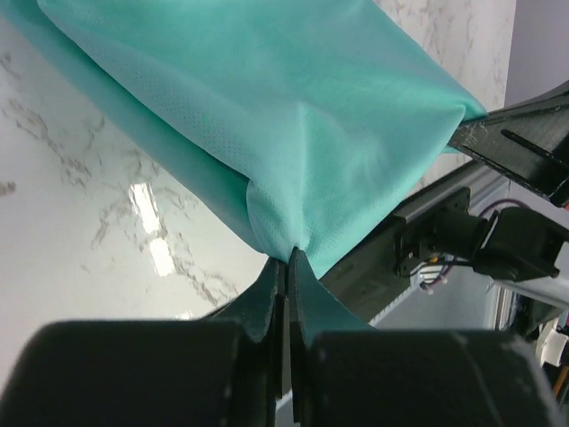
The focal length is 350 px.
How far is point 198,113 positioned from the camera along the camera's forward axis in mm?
150

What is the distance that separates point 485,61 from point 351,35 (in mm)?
392

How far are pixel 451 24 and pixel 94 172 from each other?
44.2cm

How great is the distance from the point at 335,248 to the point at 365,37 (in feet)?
0.517

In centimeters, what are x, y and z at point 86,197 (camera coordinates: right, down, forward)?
(-11.8, -1.0, 21.1)

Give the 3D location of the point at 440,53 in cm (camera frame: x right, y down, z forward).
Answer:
(19.3, -19.8, 42.8)

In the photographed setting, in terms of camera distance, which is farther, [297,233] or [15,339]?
[15,339]

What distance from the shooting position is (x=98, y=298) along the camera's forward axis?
229 mm

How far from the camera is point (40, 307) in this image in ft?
0.683

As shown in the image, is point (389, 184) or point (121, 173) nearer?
point (389, 184)

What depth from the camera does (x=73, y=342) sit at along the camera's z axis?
3.3 centimetres

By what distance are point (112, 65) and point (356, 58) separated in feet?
0.465

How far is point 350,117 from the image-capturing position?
0.202 meters

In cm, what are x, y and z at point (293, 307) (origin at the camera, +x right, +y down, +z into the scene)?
(0.2, 2.3, 8.6)

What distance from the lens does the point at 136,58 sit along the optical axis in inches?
6.10

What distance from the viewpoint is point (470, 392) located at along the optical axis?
0.097 ft

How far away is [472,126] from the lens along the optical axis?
23.1 cm

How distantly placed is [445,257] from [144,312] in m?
0.438

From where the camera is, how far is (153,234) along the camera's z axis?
0.243 meters

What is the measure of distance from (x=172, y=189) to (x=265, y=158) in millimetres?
119

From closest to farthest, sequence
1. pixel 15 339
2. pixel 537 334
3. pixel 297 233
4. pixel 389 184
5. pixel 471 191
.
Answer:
pixel 297 233 < pixel 389 184 < pixel 15 339 < pixel 471 191 < pixel 537 334

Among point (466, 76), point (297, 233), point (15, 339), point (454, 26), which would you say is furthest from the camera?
point (466, 76)

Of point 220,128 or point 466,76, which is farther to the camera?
point 466,76
